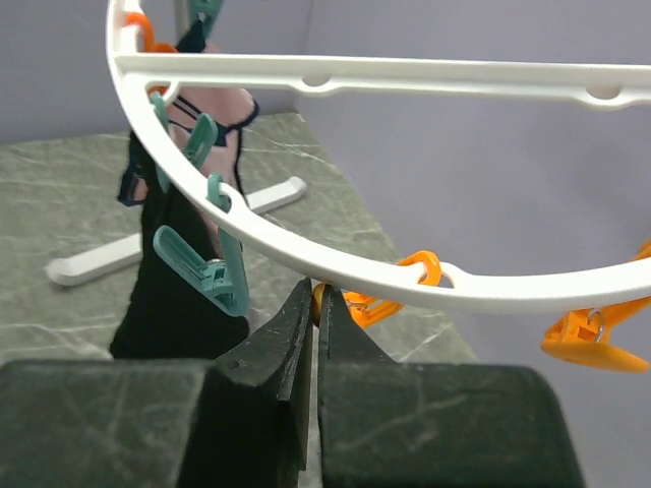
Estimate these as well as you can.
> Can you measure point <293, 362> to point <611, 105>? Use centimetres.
About 14.0 cm, straight-line.
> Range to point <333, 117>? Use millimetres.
The camera is 747 mm from point <333, 117>.
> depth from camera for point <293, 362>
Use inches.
The camera is 3.1 in from point <293, 362>.
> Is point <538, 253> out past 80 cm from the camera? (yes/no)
no
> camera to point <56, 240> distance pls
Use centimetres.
The camera is 52.7 cm from point <56, 240>.
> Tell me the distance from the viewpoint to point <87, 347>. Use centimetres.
About 44.8 cm.
